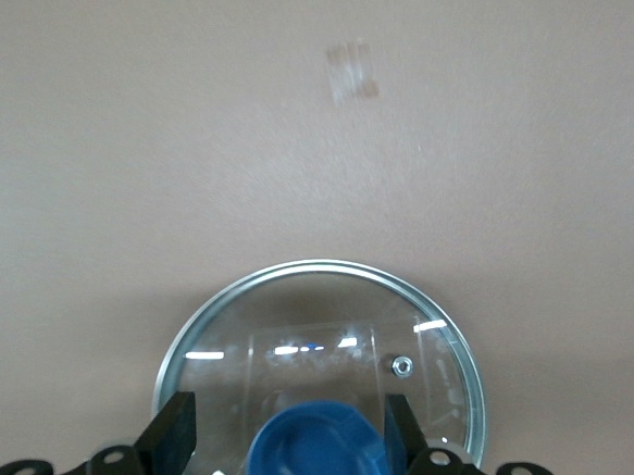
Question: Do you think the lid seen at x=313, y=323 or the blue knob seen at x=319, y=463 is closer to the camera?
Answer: Pretty sure it's the blue knob.

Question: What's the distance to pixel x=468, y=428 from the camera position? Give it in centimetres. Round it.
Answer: 22 cm from the camera.

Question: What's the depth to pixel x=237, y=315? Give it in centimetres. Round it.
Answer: Roughly 22 cm.

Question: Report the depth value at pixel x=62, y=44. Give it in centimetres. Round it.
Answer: About 22 cm from the camera.

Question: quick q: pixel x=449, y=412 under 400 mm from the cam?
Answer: Yes

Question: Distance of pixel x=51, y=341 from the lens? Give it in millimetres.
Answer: Roughly 218 mm from the viewpoint.

